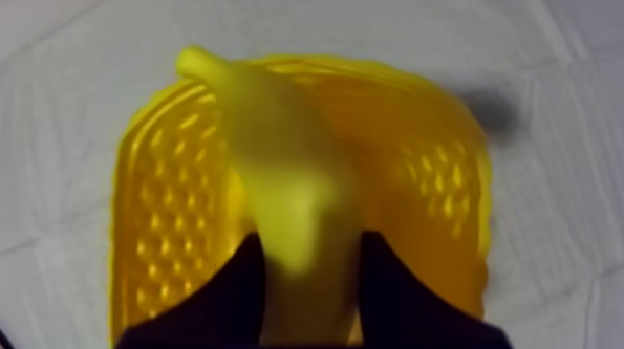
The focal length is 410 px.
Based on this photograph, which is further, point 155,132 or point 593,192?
point 593,192

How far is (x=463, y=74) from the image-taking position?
0.279 meters

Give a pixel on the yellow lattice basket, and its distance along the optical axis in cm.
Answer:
[143, 214], 19.7 cm

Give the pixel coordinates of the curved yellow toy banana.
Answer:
[279,152]

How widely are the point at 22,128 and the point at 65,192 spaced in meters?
0.091

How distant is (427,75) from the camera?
0.282 m

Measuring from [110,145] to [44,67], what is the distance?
0.413 feet

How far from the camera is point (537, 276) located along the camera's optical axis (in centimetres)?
25.6

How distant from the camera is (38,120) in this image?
1.045ft

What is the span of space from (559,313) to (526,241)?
65mm

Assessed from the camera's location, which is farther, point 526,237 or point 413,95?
point 526,237

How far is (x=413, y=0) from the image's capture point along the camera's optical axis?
0.951 ft

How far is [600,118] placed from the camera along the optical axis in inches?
10.34

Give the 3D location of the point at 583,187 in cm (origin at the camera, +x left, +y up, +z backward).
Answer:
(-20.5, -1.0, -25.9)

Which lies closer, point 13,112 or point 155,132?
point 155,132

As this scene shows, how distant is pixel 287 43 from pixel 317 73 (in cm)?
12.3

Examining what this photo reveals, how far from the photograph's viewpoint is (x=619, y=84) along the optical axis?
10.36 inches

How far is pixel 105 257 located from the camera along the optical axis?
29.5 cm

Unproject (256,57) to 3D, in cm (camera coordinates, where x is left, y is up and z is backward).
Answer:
(4.2, 8.8, -29.7)
